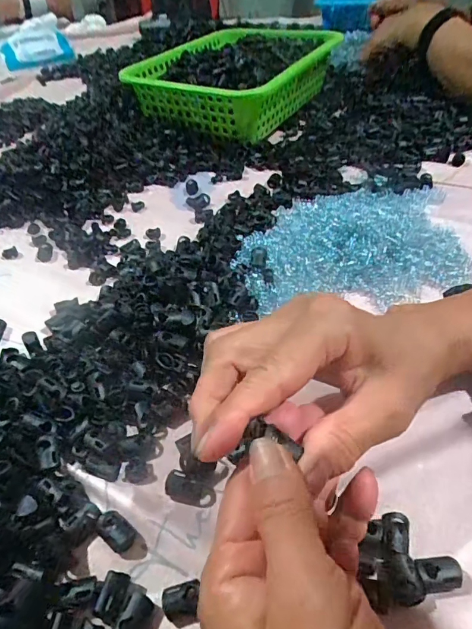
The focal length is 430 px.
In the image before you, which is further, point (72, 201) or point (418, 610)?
point (72, 201)

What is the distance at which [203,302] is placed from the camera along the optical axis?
32.2 centimetres

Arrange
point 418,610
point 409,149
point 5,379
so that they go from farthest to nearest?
point 409,149 → point 5,379 → point 418,610

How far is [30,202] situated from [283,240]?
0.286 m

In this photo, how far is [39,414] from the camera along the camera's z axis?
257mm

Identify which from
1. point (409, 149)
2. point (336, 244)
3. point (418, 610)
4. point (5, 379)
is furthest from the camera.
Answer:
point (409, 149)

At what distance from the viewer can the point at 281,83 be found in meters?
0.535

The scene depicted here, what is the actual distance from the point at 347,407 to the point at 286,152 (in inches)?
16.53

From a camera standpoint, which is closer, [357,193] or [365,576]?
[365,576]

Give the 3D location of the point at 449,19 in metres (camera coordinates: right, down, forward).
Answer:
(0.275, -0.380, 0.581)

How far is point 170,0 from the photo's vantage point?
161.3cm

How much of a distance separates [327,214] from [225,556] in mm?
327

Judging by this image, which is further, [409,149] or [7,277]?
[409,149]

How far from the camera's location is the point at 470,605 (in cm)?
19.7

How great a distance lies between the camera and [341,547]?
0.194 meters

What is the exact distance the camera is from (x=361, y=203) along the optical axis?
0.432 metres

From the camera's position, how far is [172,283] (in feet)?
1.057

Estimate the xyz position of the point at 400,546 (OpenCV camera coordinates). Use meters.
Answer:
(0.081, 0.114, 0.211)

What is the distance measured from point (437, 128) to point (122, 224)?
40.6cm

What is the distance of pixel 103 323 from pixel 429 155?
0.429 metres

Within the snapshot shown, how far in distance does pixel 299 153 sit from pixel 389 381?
40.5 centimetres

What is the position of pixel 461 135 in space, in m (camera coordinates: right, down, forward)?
(0.274, -0.217, 0.542)

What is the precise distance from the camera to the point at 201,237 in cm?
41.0
